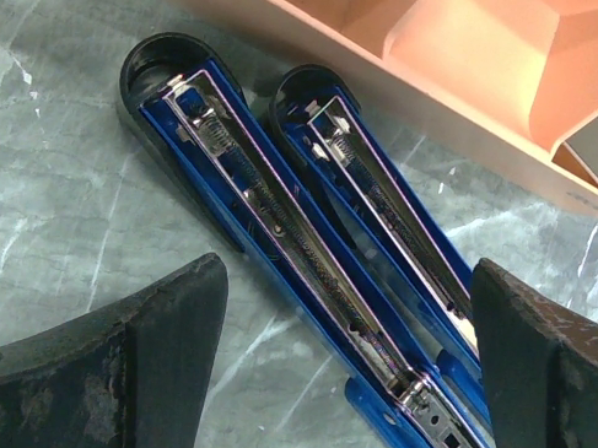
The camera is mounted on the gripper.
depth of the spot at pixel 344,141
Reply in plain English.
Maybe 16.0 cm.
Find out if the spot at pixel 11,286 is farther than 8 cm from the camera
Yep
Verify: the spot at pixel 44,172 has smaller depth from the camera than the spot at pixel 451,268.
Yep
